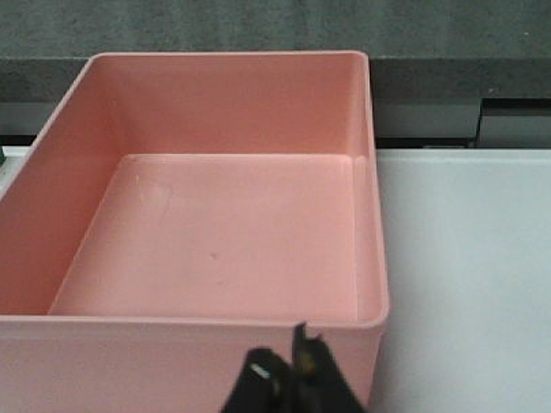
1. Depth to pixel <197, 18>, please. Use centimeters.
66.2 centimeters, roughly.
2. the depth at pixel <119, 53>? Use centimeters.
The camera is 58.1 centimeters from pixel <119, 53>.
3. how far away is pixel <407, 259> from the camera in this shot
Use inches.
Approximately 20.1 inches.
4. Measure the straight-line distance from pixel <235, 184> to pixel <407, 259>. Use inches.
Close to 6.6 inches.
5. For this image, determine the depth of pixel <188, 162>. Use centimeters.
Pixel <188, 162> sits about 62.1 centimeters away.
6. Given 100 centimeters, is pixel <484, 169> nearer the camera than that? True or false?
true
